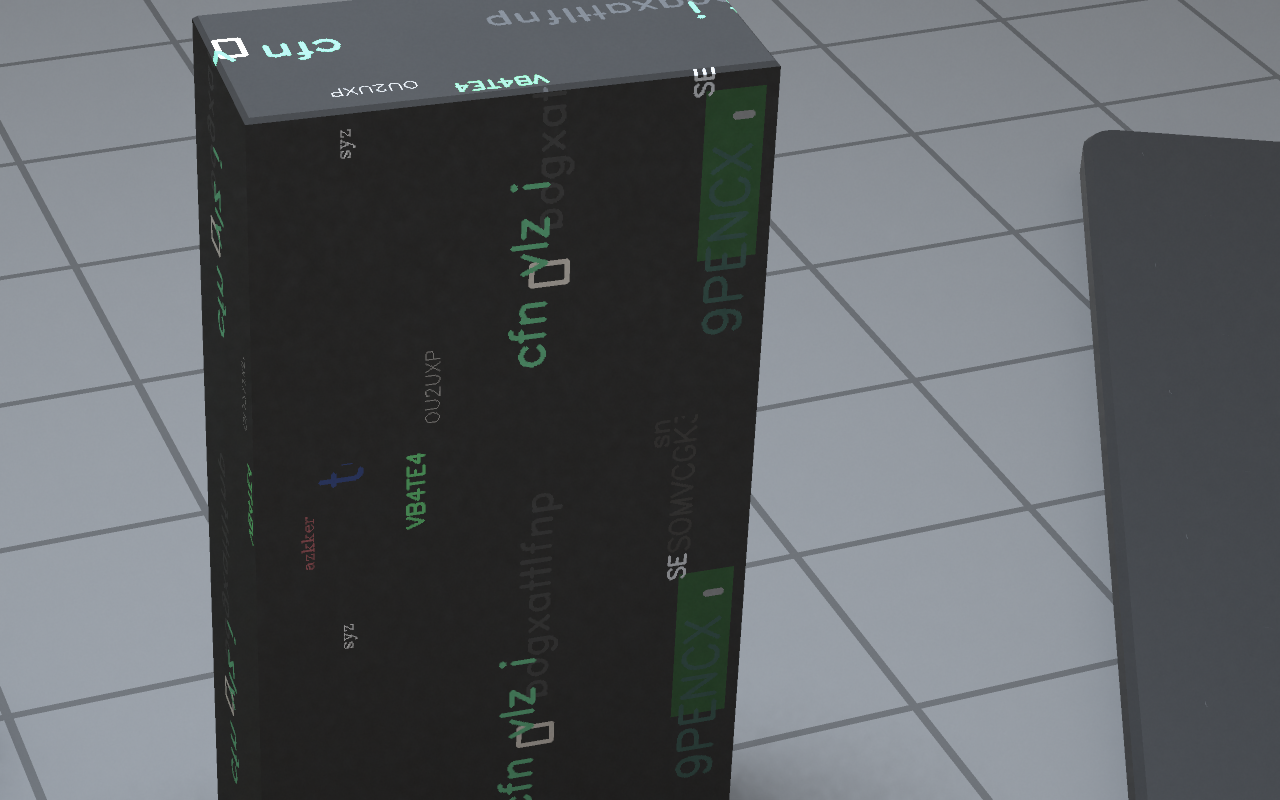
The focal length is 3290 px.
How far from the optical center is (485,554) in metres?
0.580

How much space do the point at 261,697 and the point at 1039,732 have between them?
18.1cm

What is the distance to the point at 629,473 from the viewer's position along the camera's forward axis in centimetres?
58.1

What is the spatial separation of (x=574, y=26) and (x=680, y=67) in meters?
0.023

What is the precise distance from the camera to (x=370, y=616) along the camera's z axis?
22.79 inches

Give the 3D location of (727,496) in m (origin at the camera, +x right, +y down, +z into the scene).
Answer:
(0.016, 0.017, 0.591)

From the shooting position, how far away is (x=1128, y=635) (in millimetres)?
693

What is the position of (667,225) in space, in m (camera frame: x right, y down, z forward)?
(0.005, -0.030, 0.557)

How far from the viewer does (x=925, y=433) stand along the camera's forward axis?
77.9 cm

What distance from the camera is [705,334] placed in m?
0.571

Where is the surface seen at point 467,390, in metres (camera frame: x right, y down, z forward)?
(-0.029, -0.002, 0.561)

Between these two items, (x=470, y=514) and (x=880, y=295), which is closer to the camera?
(x=470, y=514)

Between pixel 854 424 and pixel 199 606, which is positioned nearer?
pixel 199 606

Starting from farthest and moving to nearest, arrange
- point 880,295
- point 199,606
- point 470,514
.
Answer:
point 880,295 → point 199,606 → point 470,514

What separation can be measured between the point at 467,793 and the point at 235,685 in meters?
0.047

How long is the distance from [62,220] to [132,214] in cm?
1.8

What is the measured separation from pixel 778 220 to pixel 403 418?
321 millimetres

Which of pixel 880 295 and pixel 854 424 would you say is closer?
pixel 854 424

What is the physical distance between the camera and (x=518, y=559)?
1.913 feet

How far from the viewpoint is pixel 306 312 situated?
54.3 centimetres

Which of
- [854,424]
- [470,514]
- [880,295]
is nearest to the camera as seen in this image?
[470,514]

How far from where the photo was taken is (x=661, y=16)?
22.06 inches

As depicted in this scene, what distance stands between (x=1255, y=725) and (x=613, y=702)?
14.3cm
